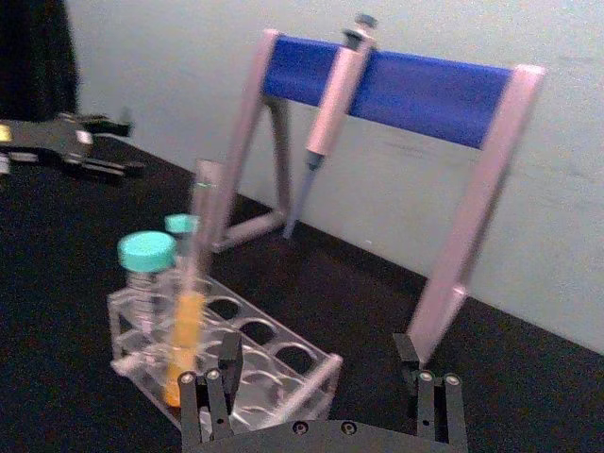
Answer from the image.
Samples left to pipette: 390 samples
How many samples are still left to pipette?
There are 390 samples left to pipette.
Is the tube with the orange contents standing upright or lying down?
It is standing upright in the rack.
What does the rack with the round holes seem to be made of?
Clear plastic
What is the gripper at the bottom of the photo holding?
Nothing
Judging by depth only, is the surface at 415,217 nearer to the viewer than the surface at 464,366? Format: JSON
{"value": false}
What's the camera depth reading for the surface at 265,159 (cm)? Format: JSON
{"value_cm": 62.8}
